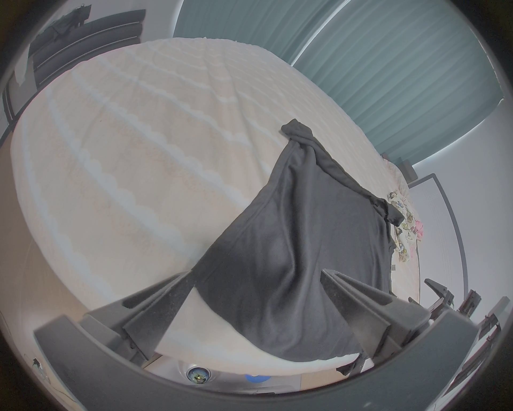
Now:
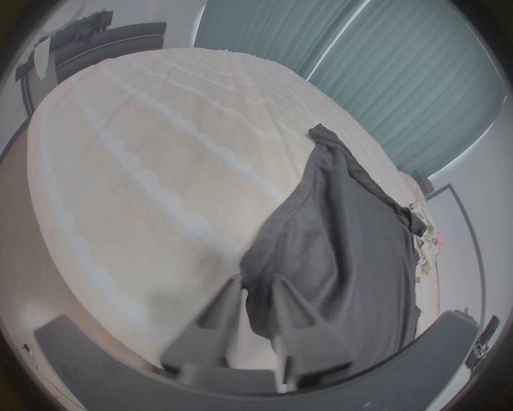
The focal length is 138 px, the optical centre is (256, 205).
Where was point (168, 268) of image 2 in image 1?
[151, 272]
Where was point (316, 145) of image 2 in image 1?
[288, 142]
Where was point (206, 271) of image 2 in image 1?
[180, 271]
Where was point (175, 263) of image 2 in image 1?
[156, 267]
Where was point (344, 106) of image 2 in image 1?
[329, 92]
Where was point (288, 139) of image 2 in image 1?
[258, 139]
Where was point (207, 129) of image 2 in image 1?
[175, 138]
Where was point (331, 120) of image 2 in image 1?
[311, 110]
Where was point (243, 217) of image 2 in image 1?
[209, 224]
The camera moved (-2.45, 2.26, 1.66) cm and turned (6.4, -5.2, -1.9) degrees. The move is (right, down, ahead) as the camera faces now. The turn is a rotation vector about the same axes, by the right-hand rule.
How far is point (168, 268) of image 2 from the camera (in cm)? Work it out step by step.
In image 1: (151, 272)
Lens distortion: too large to triangulate
Depth: about 7.9 cm
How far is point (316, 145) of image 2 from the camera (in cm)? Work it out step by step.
In image 1: (288, 142)
Lens distortion: too large to triangulate
Depth: about 23.4 cm
